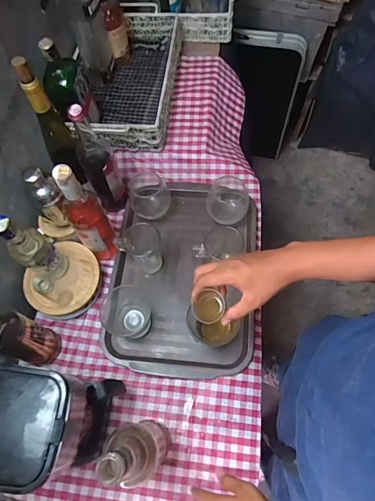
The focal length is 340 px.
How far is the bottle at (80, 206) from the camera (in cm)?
66.1
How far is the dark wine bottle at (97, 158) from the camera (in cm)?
72.0
